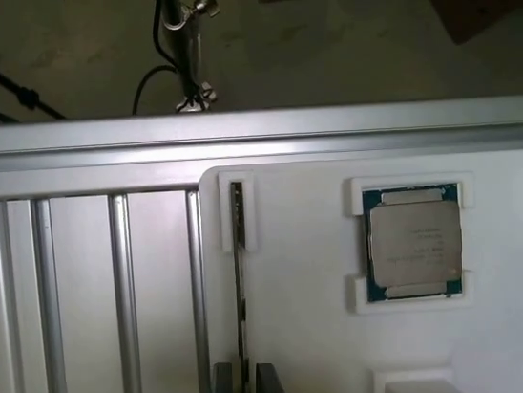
The width across the processor chip seen at [413, 227] works out to 1.7 inches.
Along the camera's viewing axis, the processor chip seen at [413, 227] is 6.7 inches out.
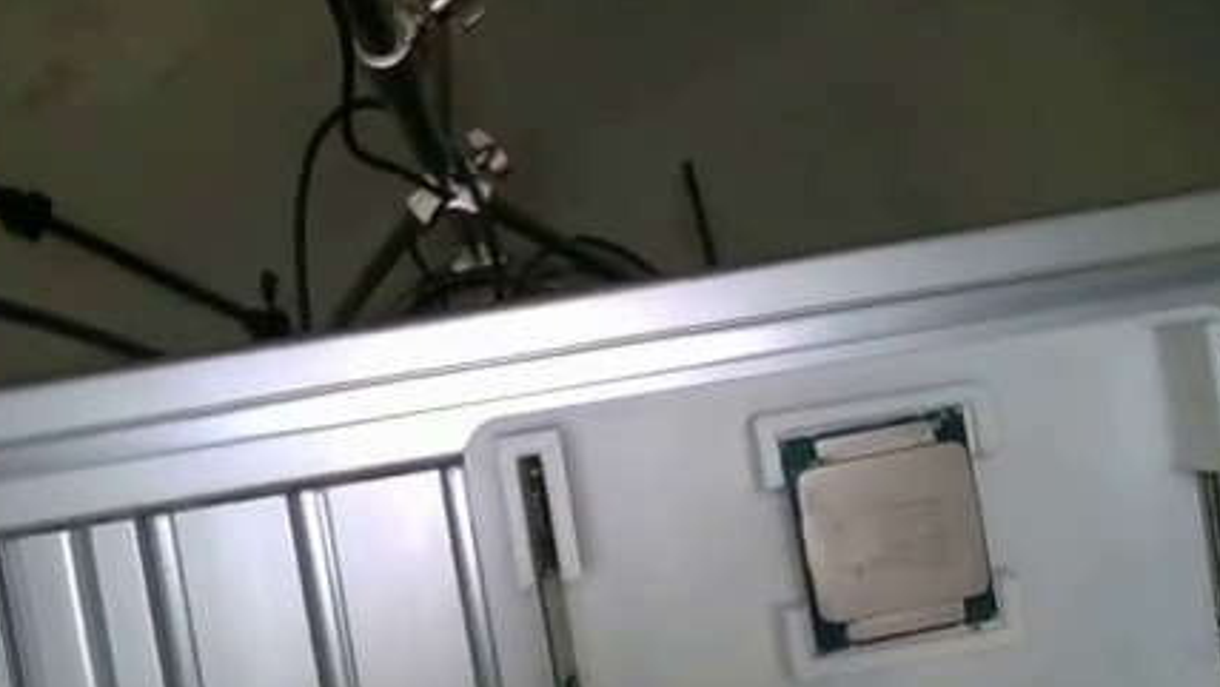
The width across the square silver processor seen at [890, 517] works out to 1.7 inches.
Along the camera's viewing axis, the square silver processor seen at [890, 517] is 10.4 inches out.
